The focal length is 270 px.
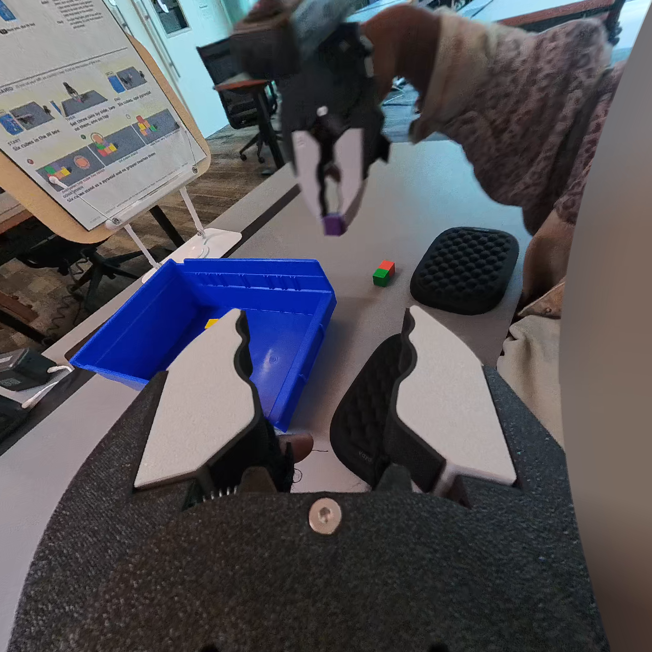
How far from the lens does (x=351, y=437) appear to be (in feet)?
0.964

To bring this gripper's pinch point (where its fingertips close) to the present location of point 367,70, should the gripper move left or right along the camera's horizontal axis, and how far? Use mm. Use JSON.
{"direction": "right", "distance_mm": 32}

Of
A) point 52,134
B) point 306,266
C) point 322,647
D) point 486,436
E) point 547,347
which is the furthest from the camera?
point 52,134

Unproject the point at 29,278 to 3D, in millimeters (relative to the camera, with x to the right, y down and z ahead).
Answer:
(-2815, -449, 2596)

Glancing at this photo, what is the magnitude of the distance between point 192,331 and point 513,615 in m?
0.525

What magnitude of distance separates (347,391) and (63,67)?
2.140 feet

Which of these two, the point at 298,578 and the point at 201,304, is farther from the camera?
the point at 201,304

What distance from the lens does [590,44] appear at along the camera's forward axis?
239mm

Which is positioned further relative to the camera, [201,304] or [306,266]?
[201,304]

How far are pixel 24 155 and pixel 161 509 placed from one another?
61.3 centimetres

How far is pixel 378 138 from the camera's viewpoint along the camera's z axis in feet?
0.783

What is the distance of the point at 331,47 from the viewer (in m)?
0.206

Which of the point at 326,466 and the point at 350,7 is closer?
the point at 350,7

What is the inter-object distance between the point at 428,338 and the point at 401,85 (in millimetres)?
4876

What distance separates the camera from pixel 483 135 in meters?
0.287

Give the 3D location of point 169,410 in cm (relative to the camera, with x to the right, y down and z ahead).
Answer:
(-4.3, 2.3, 7.5)

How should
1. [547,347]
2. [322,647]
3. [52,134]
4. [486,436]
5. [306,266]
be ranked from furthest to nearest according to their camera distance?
[52,134] → [306,266] → [547,347] → [486,436] → [322,647]

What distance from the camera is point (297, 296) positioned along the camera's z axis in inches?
16.72

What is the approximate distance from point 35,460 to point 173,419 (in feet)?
1.729

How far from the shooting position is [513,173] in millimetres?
305

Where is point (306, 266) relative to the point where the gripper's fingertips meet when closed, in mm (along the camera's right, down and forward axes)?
(-27, -73, 231)

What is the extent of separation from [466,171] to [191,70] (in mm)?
5366

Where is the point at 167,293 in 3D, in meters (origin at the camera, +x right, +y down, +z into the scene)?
(-0.270, -0.055, 0.466)

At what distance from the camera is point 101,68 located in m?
0.456

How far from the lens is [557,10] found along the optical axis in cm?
114.4

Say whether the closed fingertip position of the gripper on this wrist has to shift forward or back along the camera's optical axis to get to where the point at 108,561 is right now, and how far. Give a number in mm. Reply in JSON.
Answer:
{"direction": "back", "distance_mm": 97}

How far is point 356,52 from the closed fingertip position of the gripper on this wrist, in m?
0.205
